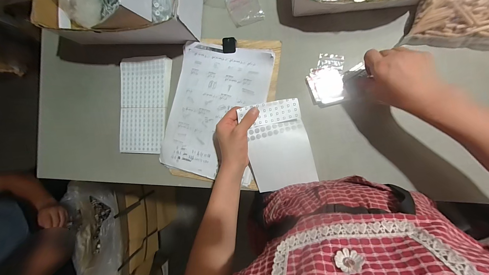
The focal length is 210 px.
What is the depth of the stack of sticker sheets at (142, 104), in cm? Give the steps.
Opposite edges: (146, 57), (145, 153)
True size ≈ 23.4 cm
Apparent size = √((146 - 145)² + (153 - 57)²) = 96 px
Distance = focal length · true size / apparent size = 210 · 23.4 / 96 = 51.2 cm
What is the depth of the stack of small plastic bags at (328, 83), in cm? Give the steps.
Opposite edges: (326, 53), (326, 106)
True size ≈ 10.9 cm
Apparent size = 106 - 53 = 53 px
Distance = focal length · true size / apparent size = 210 · 10.9 / 53 = 43.2 cm
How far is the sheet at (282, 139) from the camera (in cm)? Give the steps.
Opposite edges: (265, 102), (288, 185)
True size ≈ 17.3 cm
Apparent size = √((288 - 265)² + (185 - 102)²) = 86 px
Distance = focal length · true size / apparent size = 210 · 17.3 / 86 = 42.2 cm
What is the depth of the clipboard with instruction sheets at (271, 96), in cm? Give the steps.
Opposite edges: (239, 40), (211, 181)
True size ≈ 32.0 cm
Apparent size = √((239 - 211)² + (181 - 40)²) = 144 px
Distance = focal length · true size / apparent size = 210 · 32.0 / 144 = 46.7 cm
